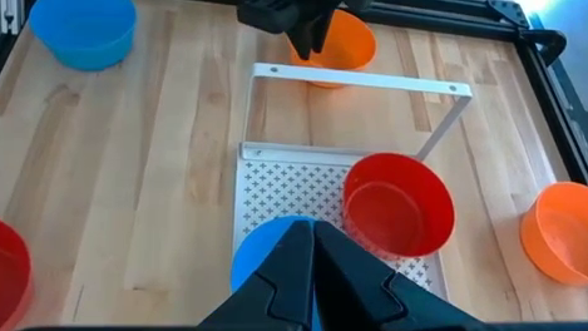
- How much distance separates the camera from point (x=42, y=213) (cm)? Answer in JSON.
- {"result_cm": 39.2}
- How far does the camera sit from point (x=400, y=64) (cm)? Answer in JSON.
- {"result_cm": 60.3}
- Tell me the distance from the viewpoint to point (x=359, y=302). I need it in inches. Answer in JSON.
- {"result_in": 2.6}
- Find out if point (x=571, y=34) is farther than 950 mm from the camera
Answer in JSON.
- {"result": true}
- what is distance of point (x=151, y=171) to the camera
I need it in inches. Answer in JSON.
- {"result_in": 17.3}
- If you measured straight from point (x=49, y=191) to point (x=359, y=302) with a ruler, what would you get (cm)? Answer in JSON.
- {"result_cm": 42.7}
